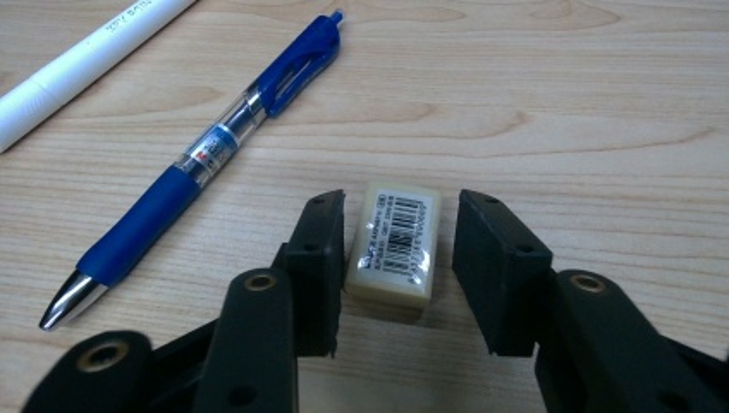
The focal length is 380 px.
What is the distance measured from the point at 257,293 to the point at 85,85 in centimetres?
13.8

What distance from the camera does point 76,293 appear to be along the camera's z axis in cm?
10.0

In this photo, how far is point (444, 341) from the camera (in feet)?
0.33

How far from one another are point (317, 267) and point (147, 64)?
0.14 m

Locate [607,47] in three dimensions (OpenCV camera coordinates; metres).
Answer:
(0.101, -0.066, 0.153)

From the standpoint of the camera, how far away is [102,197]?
0.12m

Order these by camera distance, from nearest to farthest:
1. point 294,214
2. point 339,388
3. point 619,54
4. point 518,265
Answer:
point 518,265
point 339,388
point 294,214
point 619,54

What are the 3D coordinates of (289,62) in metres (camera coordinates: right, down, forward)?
(-0.028, -0.053, 0.139)

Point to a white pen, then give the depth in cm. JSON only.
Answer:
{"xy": [88, 64], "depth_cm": 14.5}

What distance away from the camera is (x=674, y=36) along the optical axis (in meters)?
0.15

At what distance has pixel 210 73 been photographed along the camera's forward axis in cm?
15.2

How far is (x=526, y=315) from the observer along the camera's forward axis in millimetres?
72

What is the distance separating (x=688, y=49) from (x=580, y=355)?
16.3 cm

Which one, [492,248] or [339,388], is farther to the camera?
[339,388]

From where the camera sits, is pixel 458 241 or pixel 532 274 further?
pixel 458 241

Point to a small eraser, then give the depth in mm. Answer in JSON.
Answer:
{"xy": [392, 241], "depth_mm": 100}

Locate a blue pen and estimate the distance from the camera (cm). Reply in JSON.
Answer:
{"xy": [207, 155], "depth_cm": 12.0}

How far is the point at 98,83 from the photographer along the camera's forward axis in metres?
0.15

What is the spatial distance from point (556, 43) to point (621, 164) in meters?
0.06

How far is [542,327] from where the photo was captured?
0.07 metres
